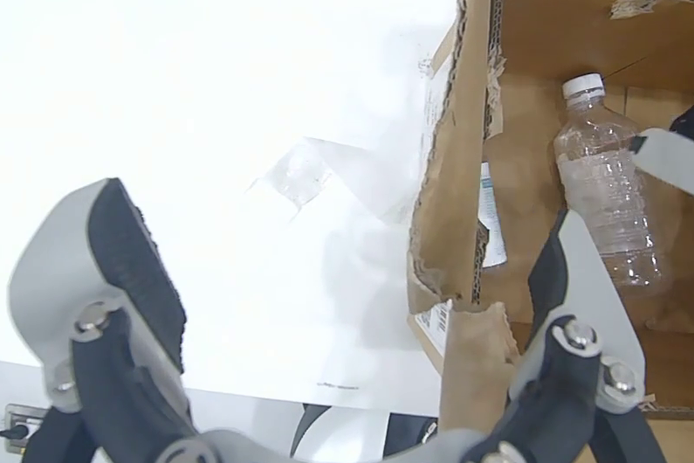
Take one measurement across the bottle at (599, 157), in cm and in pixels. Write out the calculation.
Real span: about 18.6 cm
Edge pixels: (582, 76), (629, 293)
Span in pixels = sqrt((629 - 582)^2 + (293 - 76)^2) = 222 px
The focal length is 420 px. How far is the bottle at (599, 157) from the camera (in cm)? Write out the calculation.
Distance from the camera = focal length * real span / span in pixels = 420 * 18.6 / 222 = 35.2 cm
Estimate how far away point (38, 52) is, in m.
0.368
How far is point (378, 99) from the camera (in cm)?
37.5
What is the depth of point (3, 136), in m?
0.365
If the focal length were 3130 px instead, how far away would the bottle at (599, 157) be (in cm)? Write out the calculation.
Distance from the camera = focal length * real span / span in pixels = 3130 * 18.6 / 222 = 262.2 cm
